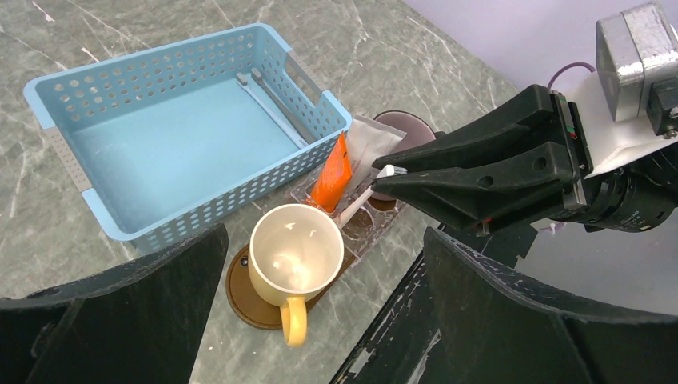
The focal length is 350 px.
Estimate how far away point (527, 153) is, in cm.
20.2
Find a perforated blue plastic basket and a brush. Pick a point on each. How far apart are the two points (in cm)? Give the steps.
Perforated blue plastic basket: at (173, 148), depth ≈ 44.4 cm
Brush: at (288, 130), depth ≈ 50.1 cm
Difference across the image ≈ 14.5 cm
Depth difference = 50.1 - 44.4 = 5.7 cm
Distance = √(difference across the image² + depth difference²) = √(14.5² + 5.7²) = 15.6 cm
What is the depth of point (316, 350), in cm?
37.9
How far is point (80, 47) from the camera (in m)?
0.48
